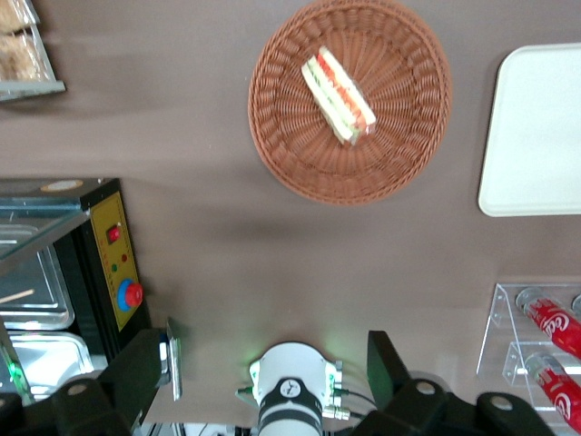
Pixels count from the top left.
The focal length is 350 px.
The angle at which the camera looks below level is 68 deg.
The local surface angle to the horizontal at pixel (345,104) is 42 deg.
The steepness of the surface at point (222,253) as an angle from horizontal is 0 deg.
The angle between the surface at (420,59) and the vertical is 28 deg.
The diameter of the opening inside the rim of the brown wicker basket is 11 inches.
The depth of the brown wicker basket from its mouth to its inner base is 2 inches.
